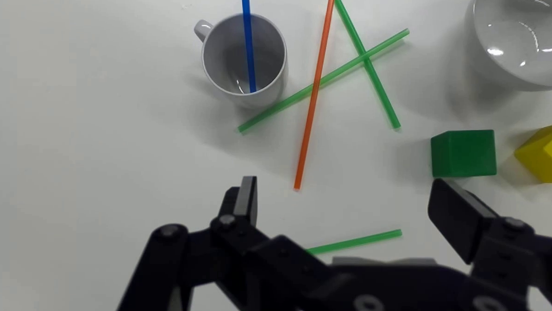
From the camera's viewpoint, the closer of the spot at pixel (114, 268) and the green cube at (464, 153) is the green cube at (464, 153).
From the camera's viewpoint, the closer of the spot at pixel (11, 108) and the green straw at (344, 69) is the green straw at (344, 69).
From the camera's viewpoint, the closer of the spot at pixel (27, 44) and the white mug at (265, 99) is the white mug at (265, 99).
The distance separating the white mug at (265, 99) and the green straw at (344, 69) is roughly 12.2 cm.
